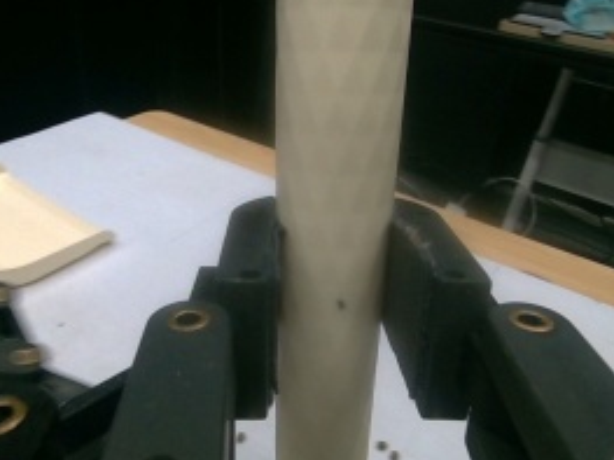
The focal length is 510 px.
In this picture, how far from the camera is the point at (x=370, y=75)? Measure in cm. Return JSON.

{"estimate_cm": 8}

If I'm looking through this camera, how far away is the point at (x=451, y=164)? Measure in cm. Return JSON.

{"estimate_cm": 183}

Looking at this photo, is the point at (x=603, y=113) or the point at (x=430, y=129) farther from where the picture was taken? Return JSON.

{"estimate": "point at (x=430, y=129)"}

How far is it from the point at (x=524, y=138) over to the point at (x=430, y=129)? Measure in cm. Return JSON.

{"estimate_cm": 32}

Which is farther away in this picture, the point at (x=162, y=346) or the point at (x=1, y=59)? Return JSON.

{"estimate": "point at (x=1, y=59)"}

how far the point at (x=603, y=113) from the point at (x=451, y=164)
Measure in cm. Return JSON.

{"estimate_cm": 49}

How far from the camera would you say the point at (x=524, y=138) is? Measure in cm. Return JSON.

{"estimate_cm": 165}

